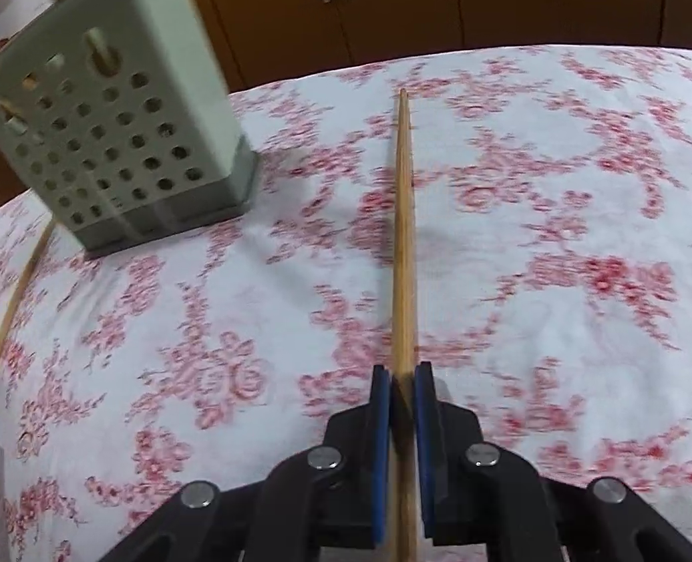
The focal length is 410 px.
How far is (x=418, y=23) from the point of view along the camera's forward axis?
44.02 inches

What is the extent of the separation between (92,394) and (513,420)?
0.596ft

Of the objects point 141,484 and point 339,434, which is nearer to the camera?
point 339,434

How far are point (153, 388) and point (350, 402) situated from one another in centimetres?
8.7

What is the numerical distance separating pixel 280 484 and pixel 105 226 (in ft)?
0.684

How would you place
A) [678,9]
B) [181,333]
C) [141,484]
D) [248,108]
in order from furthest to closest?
[678,9]
[248,108]
[181,333]
[141,484]

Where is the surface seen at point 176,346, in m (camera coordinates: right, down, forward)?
(-0.075, 0.028, 0.168)

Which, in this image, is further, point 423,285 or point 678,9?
point 678,9

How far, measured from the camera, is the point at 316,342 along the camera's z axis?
0.152 m

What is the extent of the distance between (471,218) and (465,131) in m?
0.072

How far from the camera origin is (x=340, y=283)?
0.544ft

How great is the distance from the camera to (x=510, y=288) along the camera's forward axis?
0.470ft

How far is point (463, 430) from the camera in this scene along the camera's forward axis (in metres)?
0.087

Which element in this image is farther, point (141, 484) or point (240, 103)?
point (240, 103)

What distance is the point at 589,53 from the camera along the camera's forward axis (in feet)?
0.831

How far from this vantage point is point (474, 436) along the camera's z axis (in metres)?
0.085

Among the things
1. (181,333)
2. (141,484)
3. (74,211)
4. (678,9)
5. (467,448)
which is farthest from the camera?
(678,9)

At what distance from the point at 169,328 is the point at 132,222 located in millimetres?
80

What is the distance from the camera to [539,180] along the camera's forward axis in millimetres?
174

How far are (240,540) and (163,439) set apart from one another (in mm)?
90

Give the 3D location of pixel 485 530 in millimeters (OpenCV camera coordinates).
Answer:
(25, 47, 64)

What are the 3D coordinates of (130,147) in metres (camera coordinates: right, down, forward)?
(-0.109, -0.064, 0.176)

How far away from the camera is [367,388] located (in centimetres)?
13.5
